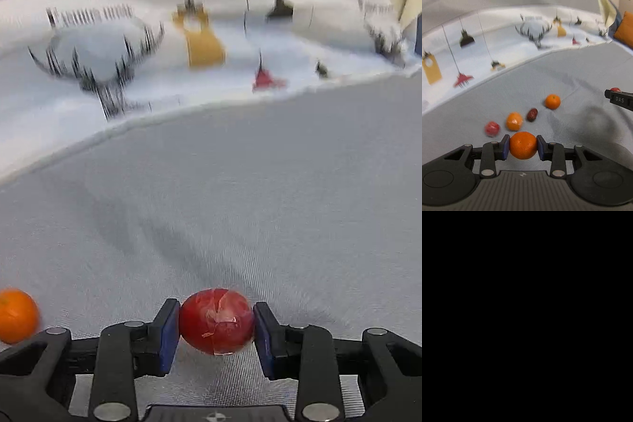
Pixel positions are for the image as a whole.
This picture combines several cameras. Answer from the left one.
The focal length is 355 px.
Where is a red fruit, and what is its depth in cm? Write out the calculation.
Location: (217, 322)
Opposite edges: (216, 287), (216, 354)
Span in pixels = 354 − 287 = 67 px
True span ≈ 2.6 cm
Depth = focal length × true span ÷ span in pixels = 355 × 2.6 ÷ 67 = 13.8 cm
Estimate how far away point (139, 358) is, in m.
0.09
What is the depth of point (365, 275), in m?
0.22
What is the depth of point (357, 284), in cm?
21.6
